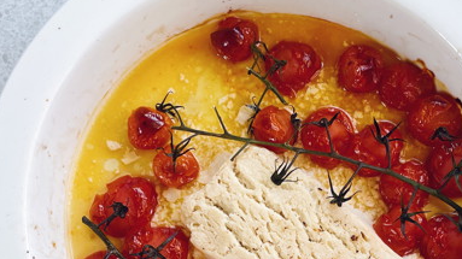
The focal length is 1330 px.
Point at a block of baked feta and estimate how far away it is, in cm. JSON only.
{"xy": [299, 251], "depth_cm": 66.2}
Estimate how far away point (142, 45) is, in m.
0.659
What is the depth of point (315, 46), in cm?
67.7
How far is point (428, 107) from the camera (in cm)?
66.0
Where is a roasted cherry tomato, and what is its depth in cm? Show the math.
Location: (124, 206)
Opposite edges: (95, 223), (153, 186)
Size in pixels = sqrt((153 - 95)**2 + (223 - 186)**2) = 69 px
Physical size ~ 3.4 cm
Distance from the camera = focal length * physical size / size in pixels = 1330 * 3.4 / 69 = 65.5 cm
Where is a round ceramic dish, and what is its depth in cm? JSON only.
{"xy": [98, 69], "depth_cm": 64.6}
